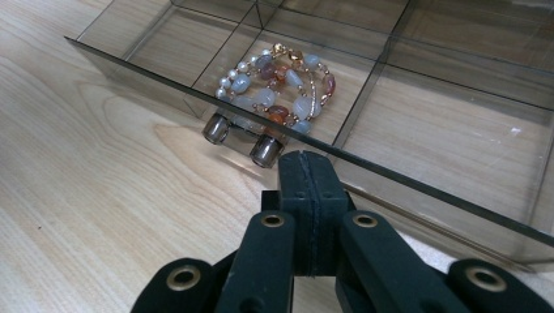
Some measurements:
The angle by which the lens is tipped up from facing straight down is 28 degrees.
